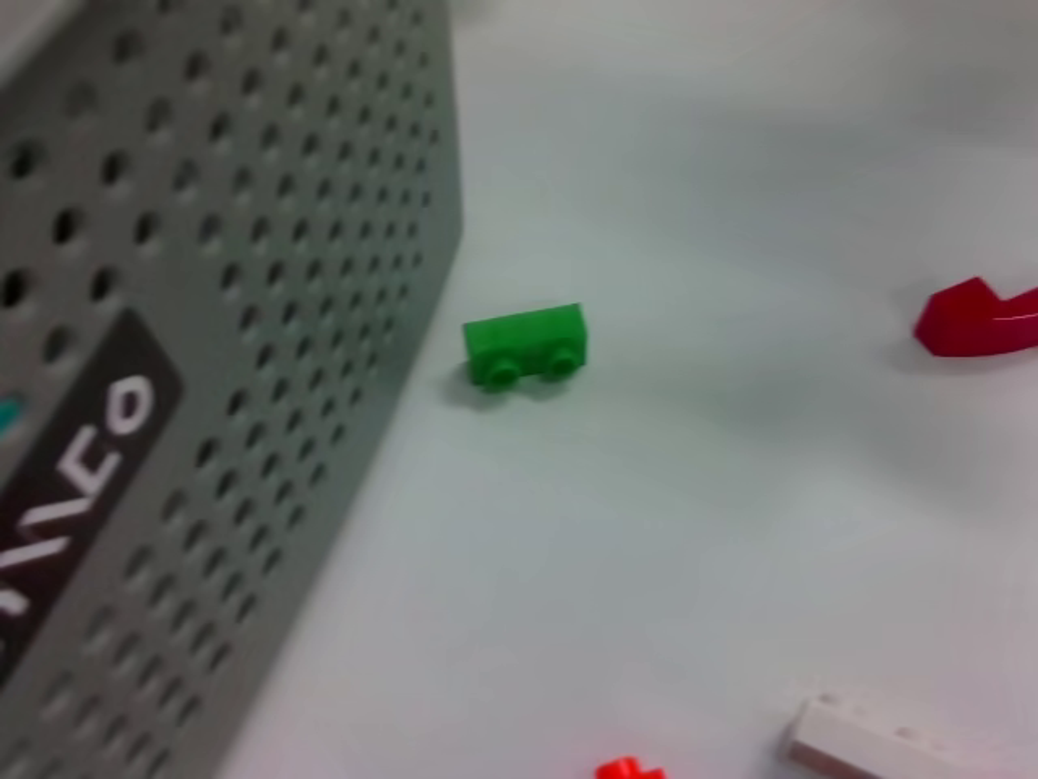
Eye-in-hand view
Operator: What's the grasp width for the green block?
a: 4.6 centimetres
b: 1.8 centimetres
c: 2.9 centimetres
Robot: b: 1.8 centimetres
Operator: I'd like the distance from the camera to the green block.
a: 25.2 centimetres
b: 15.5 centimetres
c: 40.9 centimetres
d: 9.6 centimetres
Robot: a: 25.2 centimetres
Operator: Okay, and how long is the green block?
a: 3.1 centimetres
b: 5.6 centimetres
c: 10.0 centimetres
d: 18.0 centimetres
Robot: a: 3.1 centimetres
